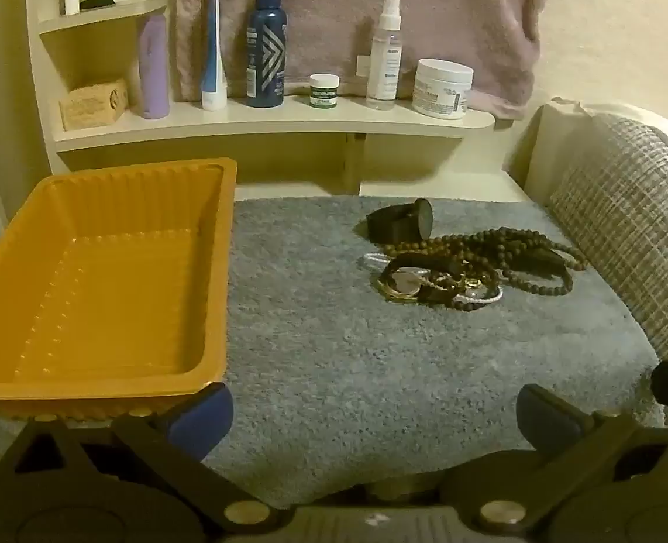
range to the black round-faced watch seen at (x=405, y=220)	16.0 in
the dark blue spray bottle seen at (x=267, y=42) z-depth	15.5 in
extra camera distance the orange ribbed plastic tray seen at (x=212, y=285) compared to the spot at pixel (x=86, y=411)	2.2 in
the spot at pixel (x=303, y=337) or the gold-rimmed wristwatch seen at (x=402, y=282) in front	the spot at pixel (x=303, y=337)
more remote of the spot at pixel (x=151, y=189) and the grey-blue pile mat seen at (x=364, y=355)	the spot at pixel (x=151, y=189)
